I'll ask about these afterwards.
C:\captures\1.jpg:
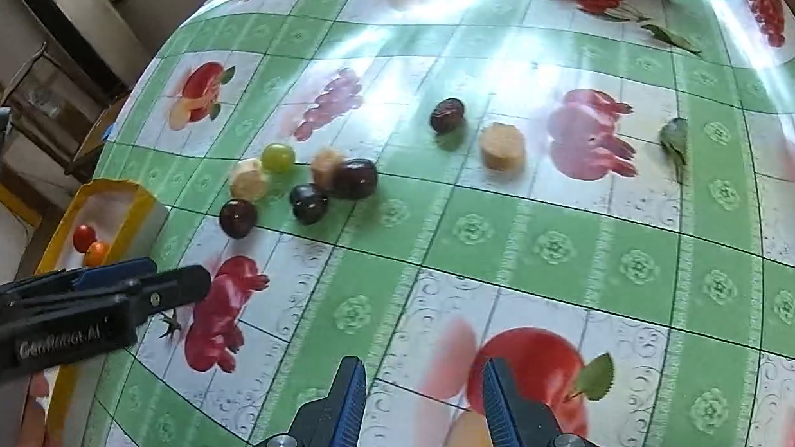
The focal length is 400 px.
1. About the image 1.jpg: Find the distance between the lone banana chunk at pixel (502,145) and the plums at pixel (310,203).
about 12.8 centimetres
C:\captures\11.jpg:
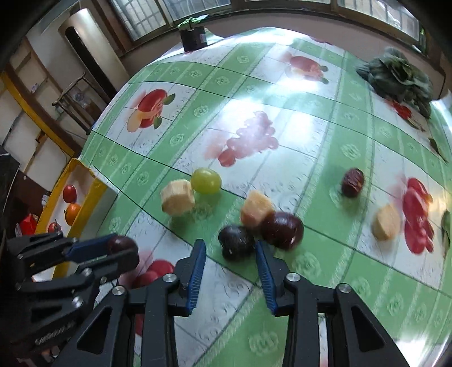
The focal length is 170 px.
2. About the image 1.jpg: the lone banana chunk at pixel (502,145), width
about 3.1 centimetres
